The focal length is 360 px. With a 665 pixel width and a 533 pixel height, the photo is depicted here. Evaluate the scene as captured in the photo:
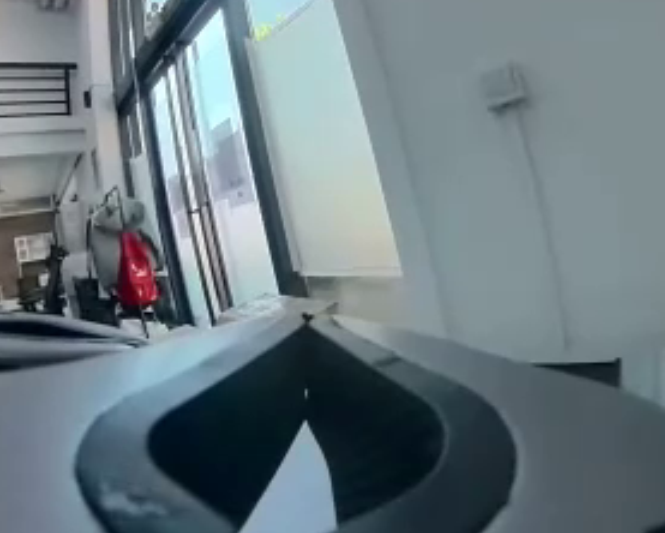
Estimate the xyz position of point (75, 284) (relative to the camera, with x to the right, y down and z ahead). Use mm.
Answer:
(-2839, 361, 3656)

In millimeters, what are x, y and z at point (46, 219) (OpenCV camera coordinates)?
(-5183, -525, 5591)

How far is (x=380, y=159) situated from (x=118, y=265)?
2.617 m

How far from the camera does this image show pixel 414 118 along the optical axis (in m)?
0.830

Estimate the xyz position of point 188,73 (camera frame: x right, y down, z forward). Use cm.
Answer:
(-105.8, -134.5, 223.2)

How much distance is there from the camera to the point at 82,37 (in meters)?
3.567

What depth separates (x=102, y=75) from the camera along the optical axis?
3421mm

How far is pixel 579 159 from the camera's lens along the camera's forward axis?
0.616 m

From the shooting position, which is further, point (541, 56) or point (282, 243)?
point (282, 243)

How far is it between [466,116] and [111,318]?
3230mm

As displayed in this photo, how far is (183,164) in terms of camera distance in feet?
8.037

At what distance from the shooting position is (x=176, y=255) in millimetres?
3006

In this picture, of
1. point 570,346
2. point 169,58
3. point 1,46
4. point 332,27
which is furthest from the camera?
point 1,46

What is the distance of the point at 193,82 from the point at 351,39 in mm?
1844

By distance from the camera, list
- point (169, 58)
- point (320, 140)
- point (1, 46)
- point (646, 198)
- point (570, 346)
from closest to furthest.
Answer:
point (646, 198)
point (570, 346)
point (320, 140)
point (169, 58)
point (1, 46)

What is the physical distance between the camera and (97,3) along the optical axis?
324.9 centimetres

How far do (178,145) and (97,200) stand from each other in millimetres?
2291

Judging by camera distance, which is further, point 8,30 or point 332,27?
point 8,30

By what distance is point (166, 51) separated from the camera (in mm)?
2317

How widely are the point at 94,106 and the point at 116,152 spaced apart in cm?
62.1

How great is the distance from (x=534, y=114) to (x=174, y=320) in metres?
3.323

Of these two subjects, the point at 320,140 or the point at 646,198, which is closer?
the point at 646,198

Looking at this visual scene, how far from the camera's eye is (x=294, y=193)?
1777mm
